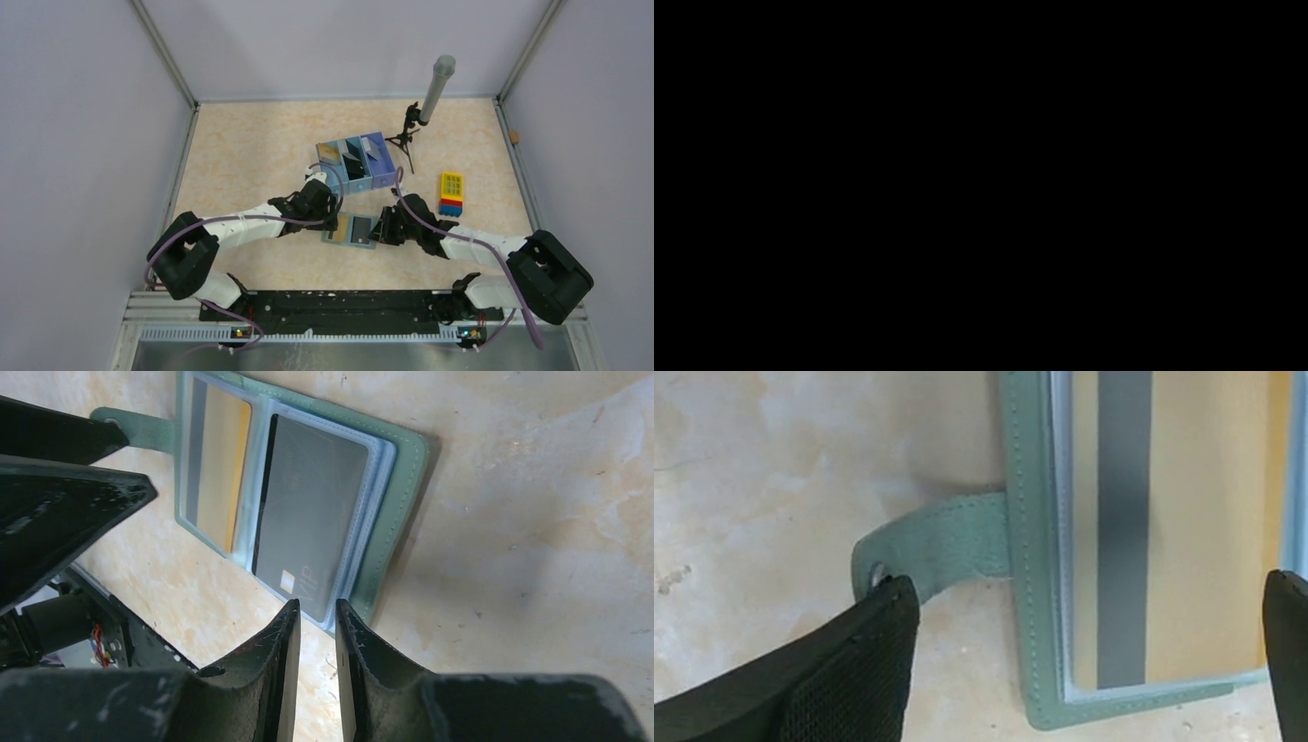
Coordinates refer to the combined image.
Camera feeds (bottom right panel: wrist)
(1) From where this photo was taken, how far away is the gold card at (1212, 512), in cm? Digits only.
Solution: 17.7
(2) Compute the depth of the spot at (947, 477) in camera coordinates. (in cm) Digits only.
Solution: 17.5
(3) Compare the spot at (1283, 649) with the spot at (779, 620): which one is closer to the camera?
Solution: spot at (1283, 649)
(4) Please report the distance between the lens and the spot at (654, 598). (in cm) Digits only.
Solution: 17.7
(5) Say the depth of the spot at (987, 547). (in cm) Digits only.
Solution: 18.1
